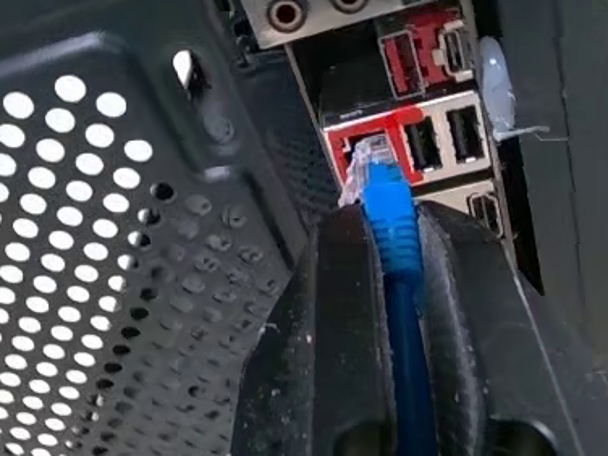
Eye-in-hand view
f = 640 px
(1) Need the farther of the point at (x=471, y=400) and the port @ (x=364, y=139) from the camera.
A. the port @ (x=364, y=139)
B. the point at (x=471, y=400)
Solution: A.
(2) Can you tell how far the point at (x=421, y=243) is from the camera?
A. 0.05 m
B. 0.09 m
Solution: B.
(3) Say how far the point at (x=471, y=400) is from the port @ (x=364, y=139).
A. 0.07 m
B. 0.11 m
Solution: A.
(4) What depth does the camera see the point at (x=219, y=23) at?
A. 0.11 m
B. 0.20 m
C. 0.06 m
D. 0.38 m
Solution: A.
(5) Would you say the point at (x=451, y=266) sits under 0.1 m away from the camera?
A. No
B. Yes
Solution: B.
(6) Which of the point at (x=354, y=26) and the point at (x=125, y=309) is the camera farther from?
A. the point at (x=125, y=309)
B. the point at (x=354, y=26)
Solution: A.
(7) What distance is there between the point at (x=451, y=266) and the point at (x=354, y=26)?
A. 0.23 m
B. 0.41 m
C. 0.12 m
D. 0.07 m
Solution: D.
